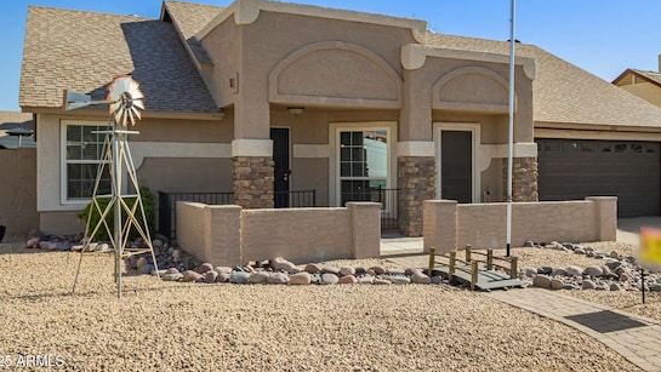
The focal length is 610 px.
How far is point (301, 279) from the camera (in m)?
8.953
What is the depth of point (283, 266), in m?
10.035
